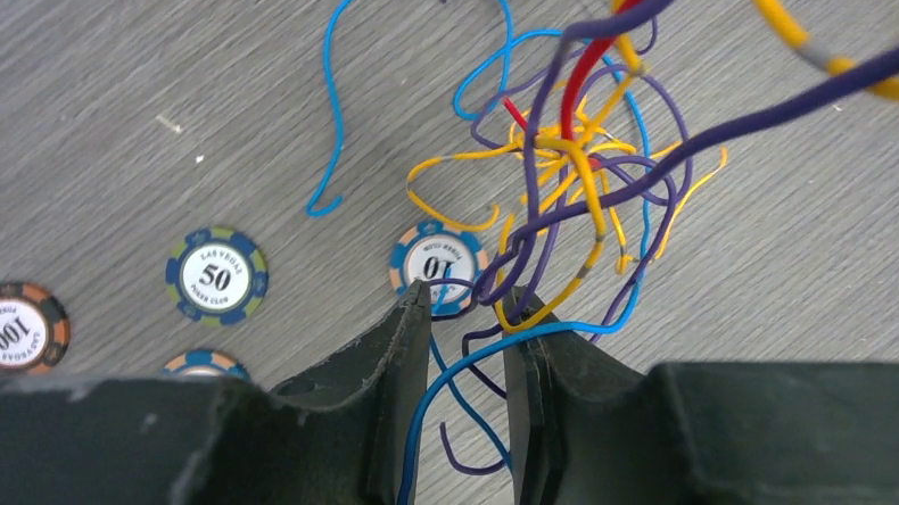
(1) How far apart are the fingertips and the blue-rimmed chip seen at (215, 272)? (in inches) Digits only.
Solution: 4.5
